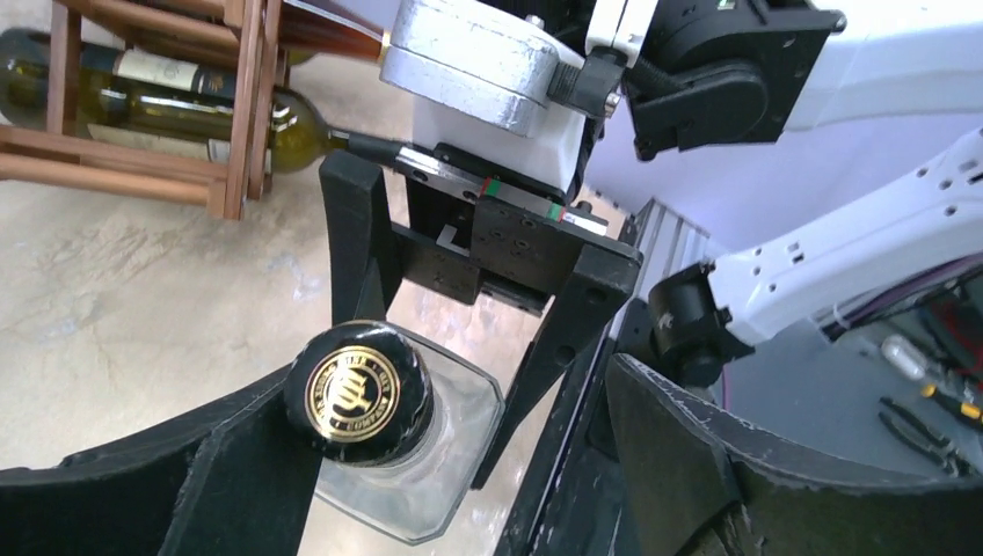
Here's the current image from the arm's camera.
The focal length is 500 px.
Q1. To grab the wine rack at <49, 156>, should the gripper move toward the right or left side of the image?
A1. left

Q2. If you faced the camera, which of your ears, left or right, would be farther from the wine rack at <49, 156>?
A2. left

